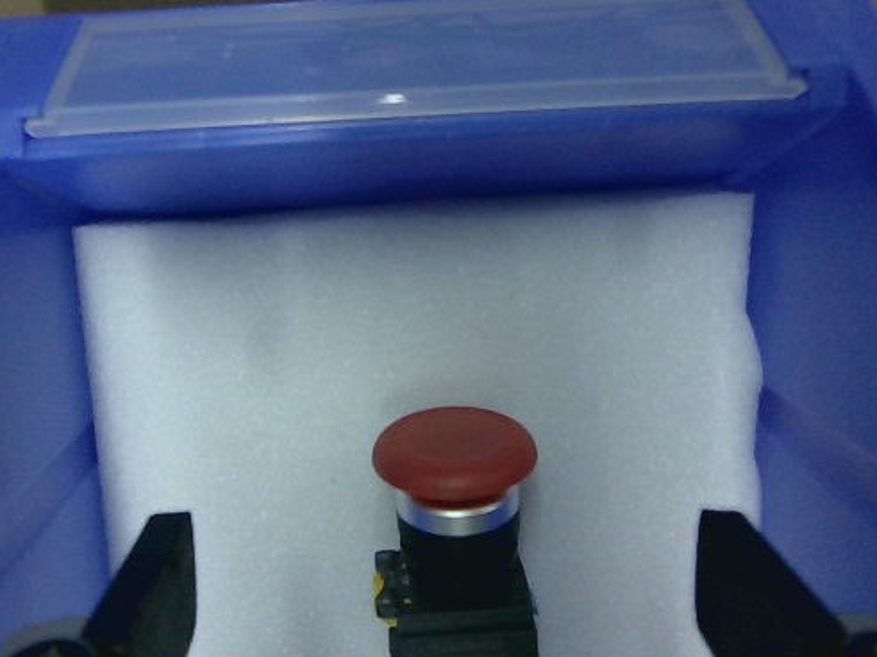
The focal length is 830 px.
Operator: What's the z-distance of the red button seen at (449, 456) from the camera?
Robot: Approximately 7 inches.
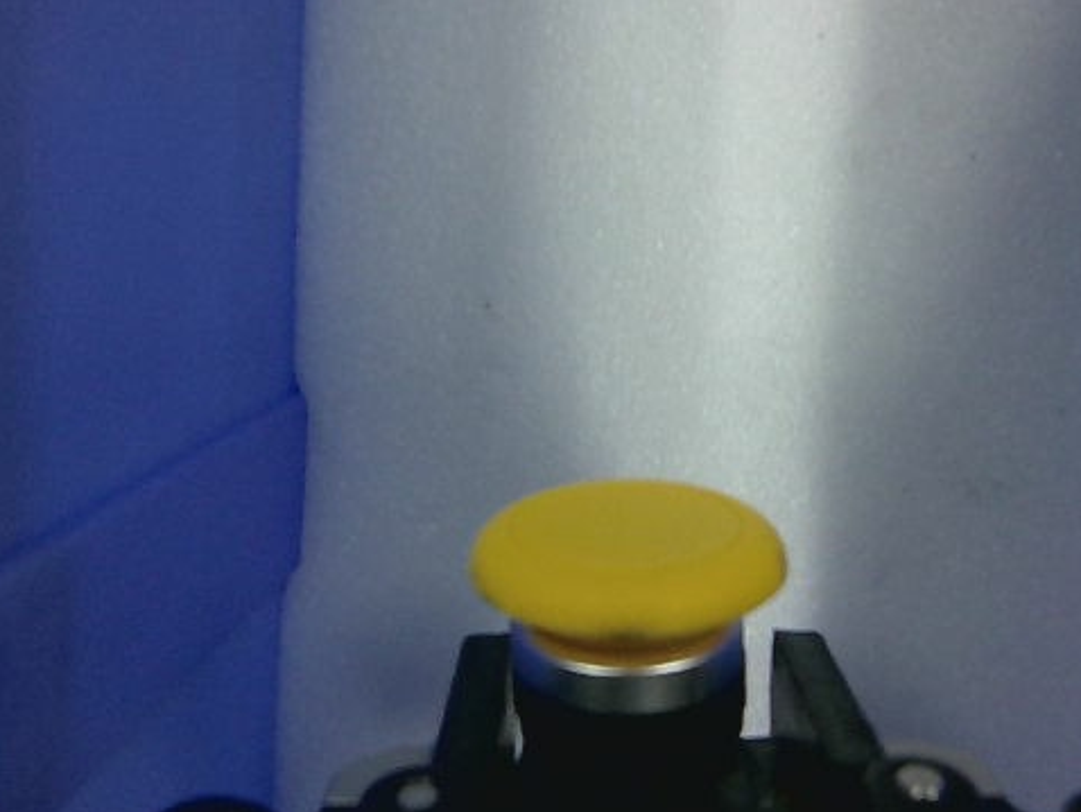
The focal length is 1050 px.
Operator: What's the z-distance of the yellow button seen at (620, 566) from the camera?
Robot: Approximately 5 inches.
